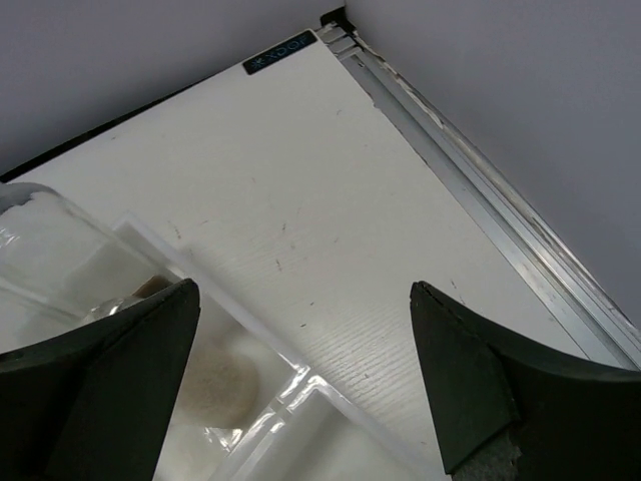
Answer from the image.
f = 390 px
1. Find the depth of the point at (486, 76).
0.373 m
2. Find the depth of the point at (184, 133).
0.517 m
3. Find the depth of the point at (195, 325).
0.148 m
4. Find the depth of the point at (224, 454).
0.327 m
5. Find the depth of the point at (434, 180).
0.404 m
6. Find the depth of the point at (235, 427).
0.335 m
